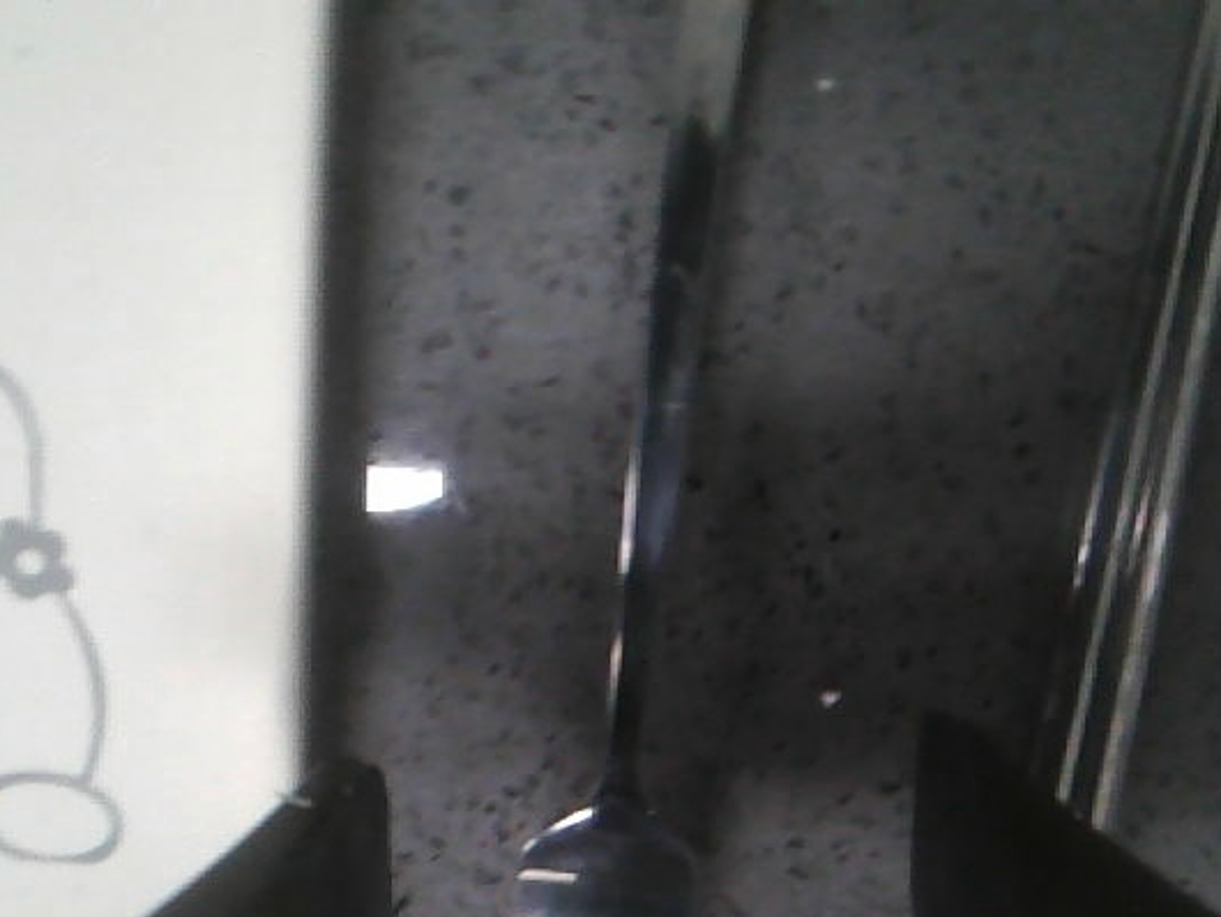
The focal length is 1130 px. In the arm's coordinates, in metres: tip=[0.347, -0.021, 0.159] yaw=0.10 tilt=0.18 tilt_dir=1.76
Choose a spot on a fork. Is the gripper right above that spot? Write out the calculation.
Fork: at (604, 885)
Spot straight below the gripper: (665, 701)
Gap right in the image ~ -0.009 m
Gap up in the image ~ -0.024 m
Image right, in the arm's axes = (cos(yaw), sin(yaw)) = (cos(0.10), sin(0.10)) = (0.995, 0.100)
Image up, in the arm's axes = (-sin(yaw), cos(yaw)) = (-0.100, 0.995)
Move = gap right * image right + gap up * image up = -0.009 * (0.995, 0.100) + (-0.024) * (-0.100, 0.995) = (-0.007, -0.025) m
New position = tip + move = (0.347, -0.021) + (-0.007, -0.025) = (0.340, -0.046) m
Distance to move = sqrt((-0.007)**2 + (-0.025)**2) = 0.026 m
Lined up (within 0.02 m)? 0.026 >= 0.02, so no
